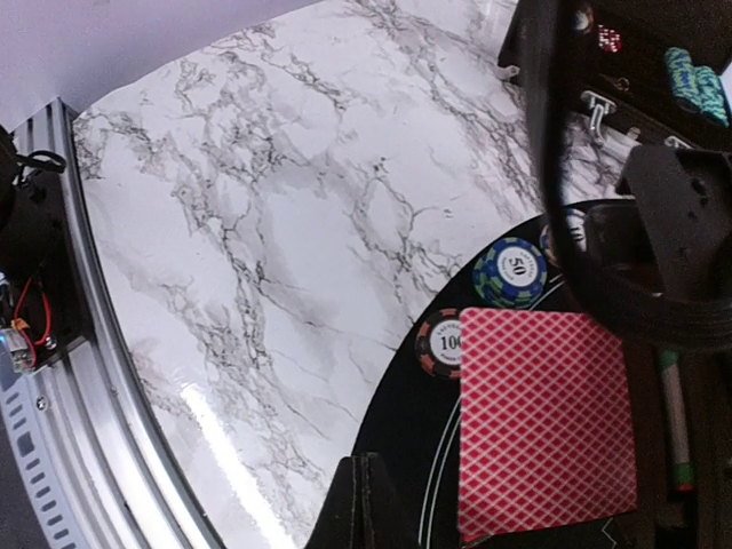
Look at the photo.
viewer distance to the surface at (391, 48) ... 35 centimeters
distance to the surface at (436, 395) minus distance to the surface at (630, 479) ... 14 centimeters
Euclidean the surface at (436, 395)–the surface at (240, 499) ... 13 centimeters
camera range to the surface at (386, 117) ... 31 centimeters
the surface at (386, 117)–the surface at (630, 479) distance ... 30 centimeters
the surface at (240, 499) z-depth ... 20 centimeters
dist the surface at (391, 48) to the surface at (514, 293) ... 27 centimeters
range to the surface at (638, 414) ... 7 centimeters
